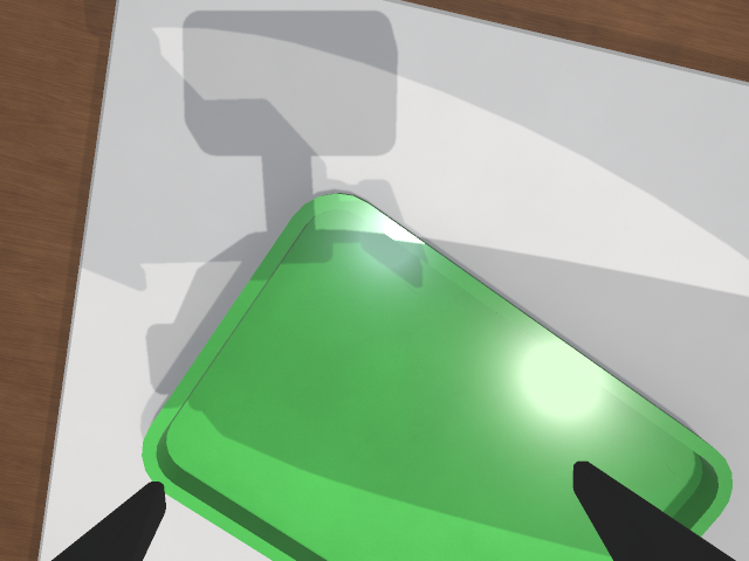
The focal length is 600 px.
- How far across, left or right, is the surface at column 440, row 296 from the jaws? Answer in millimetres.
= 30 to the right
- my fingertips and the tray located at column 407, row 413: how far apart? Answer in millimetres.
= 100
- Does the TCP fall short of the surface at column 440, row 296 after 160 millimetres along its heading? True or false?
= false
- Along the gripper's own up/down axis, how far is the surface at column 440, row 296 from the gripper's pointing line? Answer in millimetres.
= 27 up
- Could you estimate how far the surface at column 324, row 332 is from the fingertips of the gripper? Answer in millimetres.
= 99
- How far forward is the surface at column 226, row 393, measured from the fingertips along where the gripper points? Answer in millimetres.
= 98
